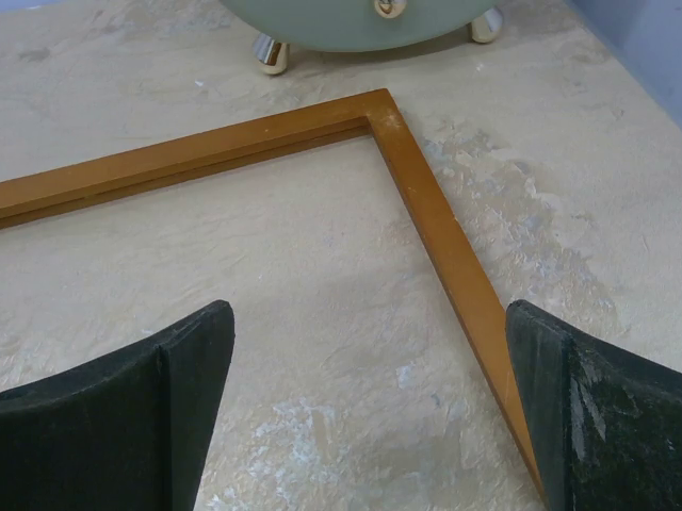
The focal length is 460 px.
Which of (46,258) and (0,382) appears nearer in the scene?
(0,382)

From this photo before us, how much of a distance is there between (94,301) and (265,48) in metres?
0.19

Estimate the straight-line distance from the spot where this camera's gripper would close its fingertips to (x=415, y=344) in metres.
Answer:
0.07

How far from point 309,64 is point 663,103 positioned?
0.835ft

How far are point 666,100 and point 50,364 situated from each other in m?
0.41

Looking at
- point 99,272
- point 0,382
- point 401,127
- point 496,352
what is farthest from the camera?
point 401,127

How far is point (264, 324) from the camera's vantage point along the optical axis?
0.746ft

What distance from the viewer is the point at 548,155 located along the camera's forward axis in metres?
0.27

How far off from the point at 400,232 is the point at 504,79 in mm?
148

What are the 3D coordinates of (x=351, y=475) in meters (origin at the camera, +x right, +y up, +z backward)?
(0.004, -0.091, -0.188)

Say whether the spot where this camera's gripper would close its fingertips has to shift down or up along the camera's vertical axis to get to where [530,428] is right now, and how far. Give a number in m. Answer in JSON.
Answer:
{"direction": "down", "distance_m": 0.031}

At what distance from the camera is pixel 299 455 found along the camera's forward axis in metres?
0.19

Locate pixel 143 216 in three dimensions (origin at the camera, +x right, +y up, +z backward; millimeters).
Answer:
(-111, 22, -268)

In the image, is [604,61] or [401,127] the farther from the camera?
[604,61]

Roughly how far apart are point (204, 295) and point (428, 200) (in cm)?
12.6

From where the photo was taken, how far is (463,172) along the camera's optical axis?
0.881ft

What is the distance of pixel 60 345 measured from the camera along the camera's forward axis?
0.23 metres

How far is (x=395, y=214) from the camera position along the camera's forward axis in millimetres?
255

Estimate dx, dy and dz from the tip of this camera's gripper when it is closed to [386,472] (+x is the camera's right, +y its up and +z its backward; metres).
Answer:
(0.010, -0.072, -0.039)

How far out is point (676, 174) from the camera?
10.17 inches

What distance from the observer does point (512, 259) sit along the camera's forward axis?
0.24 metres

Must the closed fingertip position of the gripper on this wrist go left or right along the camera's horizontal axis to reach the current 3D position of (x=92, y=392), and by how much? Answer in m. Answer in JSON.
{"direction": "left", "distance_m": 0.051}

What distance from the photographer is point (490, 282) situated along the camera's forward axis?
23.0 centimetres

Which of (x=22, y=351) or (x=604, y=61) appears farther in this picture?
(x=604, y=61)

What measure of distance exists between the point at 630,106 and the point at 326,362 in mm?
256

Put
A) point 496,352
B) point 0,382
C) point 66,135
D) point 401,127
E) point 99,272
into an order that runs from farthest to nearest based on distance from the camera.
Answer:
point 66,135, point 401,127, point 99,272, point 0,382, point 496,352

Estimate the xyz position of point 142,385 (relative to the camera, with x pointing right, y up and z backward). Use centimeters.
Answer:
(-3.9, -2.6, -9.3)
